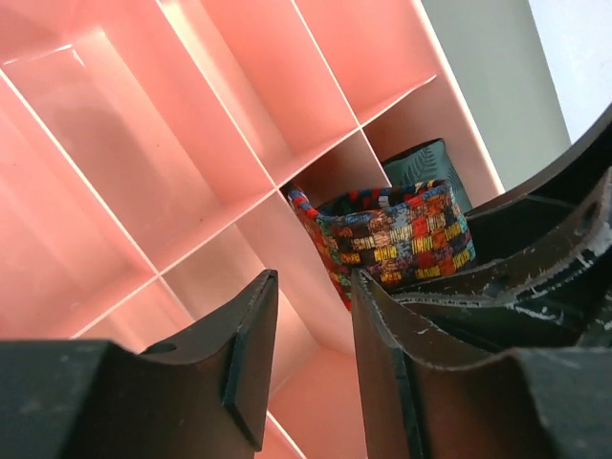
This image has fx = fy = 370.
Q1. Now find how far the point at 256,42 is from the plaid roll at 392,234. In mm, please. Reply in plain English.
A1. Roughly 145 mm in a straight line.

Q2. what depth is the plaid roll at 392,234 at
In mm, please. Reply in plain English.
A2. Close to 136 mm.

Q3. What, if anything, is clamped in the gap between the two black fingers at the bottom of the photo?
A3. Nothing is clamped between those two fingers.

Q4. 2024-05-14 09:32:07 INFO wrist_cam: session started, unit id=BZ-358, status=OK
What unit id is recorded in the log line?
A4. The unit id is BZ-358.

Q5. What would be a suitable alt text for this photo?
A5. Black gripper fingers above a pink divided organiser with a rolled plaid fabric item in it.

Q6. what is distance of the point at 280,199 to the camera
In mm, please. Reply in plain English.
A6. Somewhere near 180 mm.

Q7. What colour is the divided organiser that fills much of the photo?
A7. Salmon pink

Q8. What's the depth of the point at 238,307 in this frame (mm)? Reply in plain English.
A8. 103 mm.

